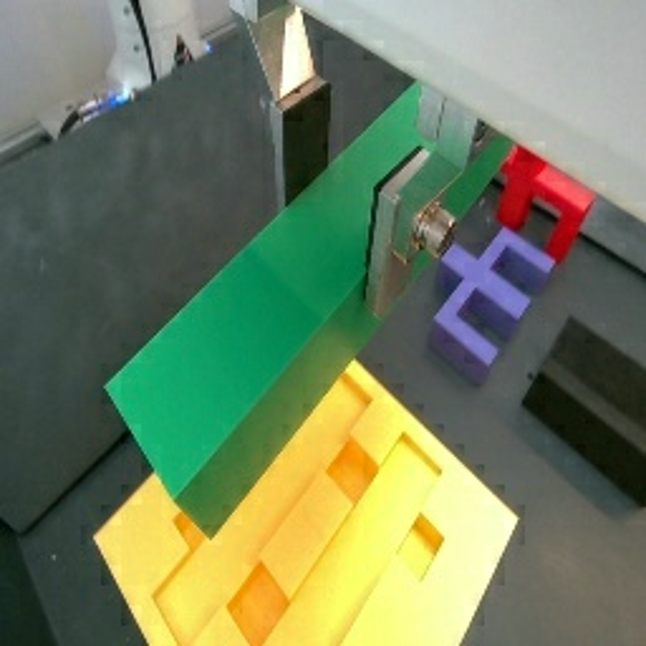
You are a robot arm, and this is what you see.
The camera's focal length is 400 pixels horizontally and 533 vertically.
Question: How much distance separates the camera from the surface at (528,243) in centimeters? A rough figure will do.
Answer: 52 cm

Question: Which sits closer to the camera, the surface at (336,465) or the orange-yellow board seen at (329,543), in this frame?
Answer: the orange-yellow board seen at (329,543)

